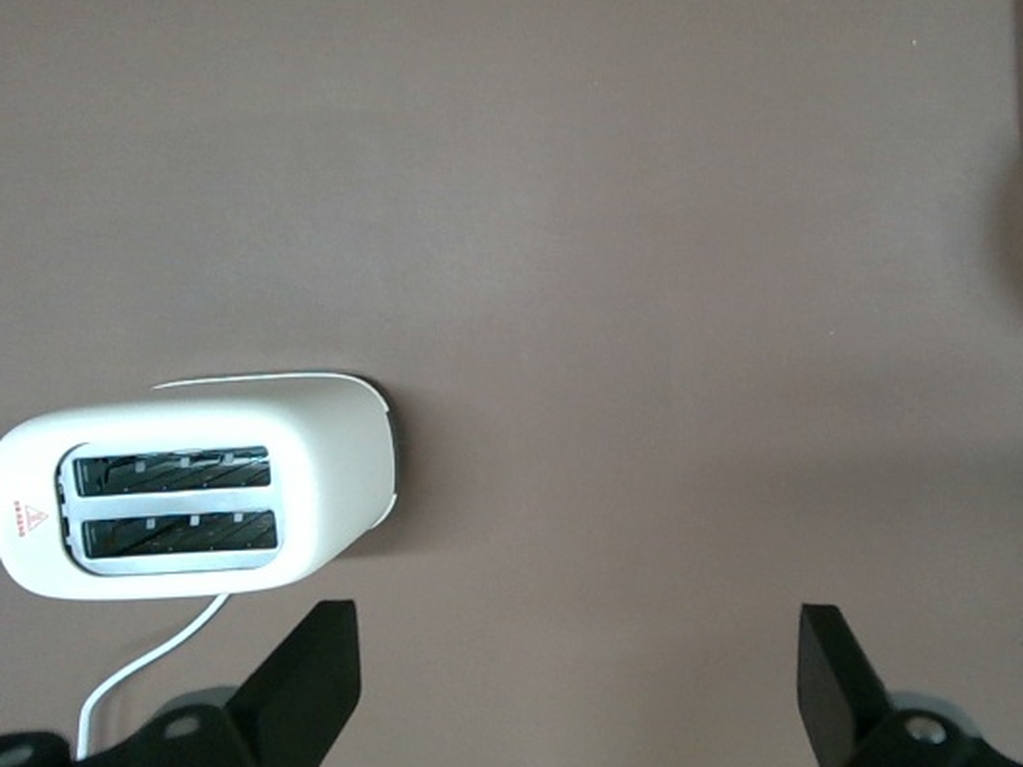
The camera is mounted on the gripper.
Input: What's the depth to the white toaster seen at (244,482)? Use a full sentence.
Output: The range from the camera to the white toaster seen at (244,482) is 507 mm.
